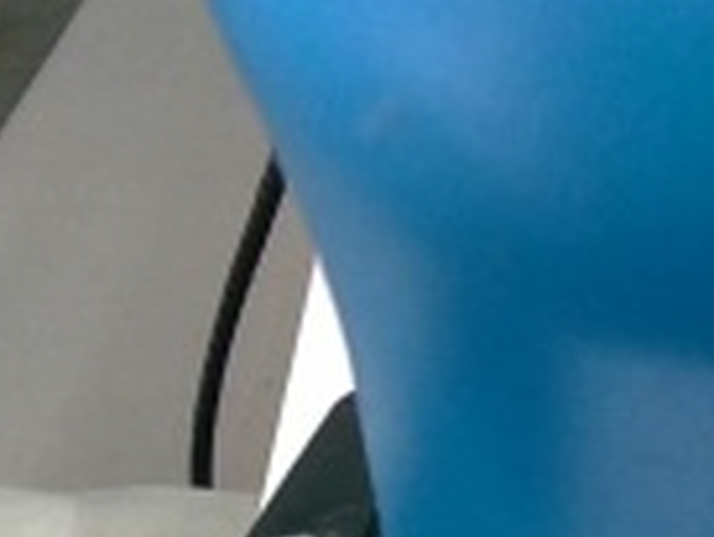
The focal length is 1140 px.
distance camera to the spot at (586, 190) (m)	0.04
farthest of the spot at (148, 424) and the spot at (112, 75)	spot at (112, 75)
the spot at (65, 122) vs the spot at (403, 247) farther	spot at (65, 122)
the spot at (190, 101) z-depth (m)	1.57
